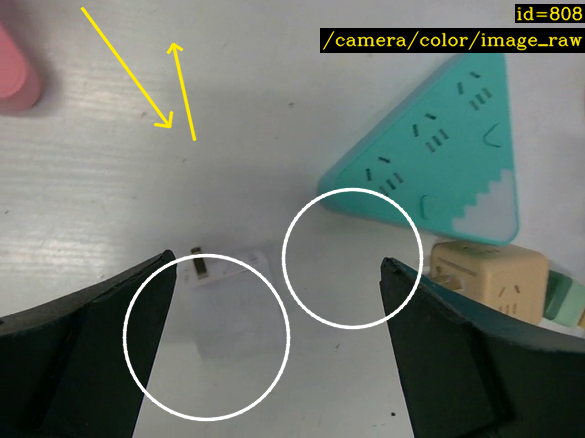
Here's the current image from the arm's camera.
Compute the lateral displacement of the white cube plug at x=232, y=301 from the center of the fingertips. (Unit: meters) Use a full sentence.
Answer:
Seen from the wrist camera, the white cube plug at x=232, y=301 is offset from the fingertips by 0.028 m left.
